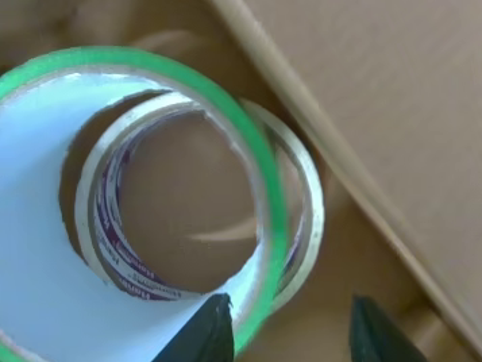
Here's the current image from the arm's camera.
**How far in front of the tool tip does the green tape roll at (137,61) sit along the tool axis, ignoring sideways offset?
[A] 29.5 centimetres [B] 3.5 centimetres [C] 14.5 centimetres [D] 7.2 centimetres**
B

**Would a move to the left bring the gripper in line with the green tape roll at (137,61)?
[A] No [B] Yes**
B

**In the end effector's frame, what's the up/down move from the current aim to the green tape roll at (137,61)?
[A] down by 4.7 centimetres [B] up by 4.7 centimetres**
B

